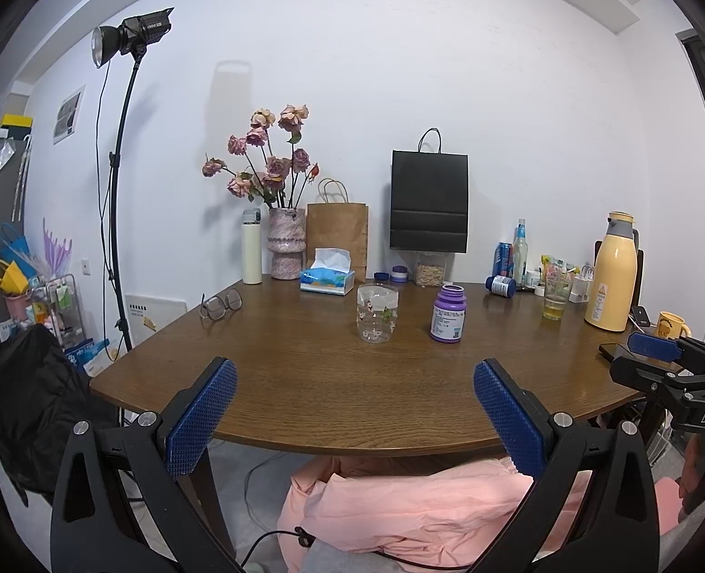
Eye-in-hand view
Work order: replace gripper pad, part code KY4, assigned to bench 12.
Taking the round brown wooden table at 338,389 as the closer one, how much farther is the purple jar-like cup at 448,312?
about 12.7 centimetres

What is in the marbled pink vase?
Dried-looking pink flowers

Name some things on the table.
Glasses, tissues, vase, bags, bottles, cups, thermos

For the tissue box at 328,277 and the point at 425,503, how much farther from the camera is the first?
about 55.2 centimetres

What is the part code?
KY4

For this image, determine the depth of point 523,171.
about 89.3 centimetres

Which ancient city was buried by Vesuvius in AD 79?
Pompeii was buried by the eruption of Vesuvius in AD 79.

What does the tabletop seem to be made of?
Brown wood

